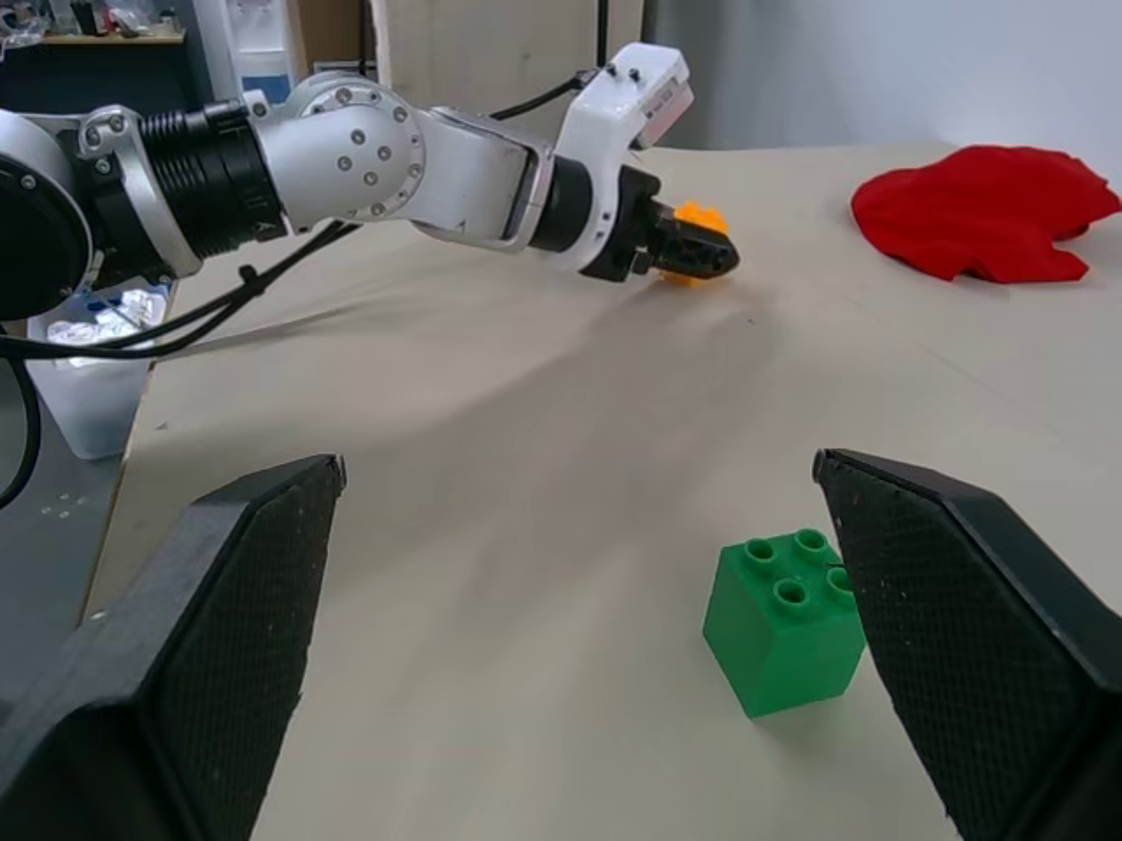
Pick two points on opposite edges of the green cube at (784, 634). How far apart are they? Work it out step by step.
Physical size ~ 4.9 cm
Edges: (758, 539), (803, 704)
Size in the image = sqrt((803 - 758)**2 + (704 - 539)**2) = 171 px
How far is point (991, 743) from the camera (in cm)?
6.6
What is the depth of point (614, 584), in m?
0.232
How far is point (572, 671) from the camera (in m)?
0.204
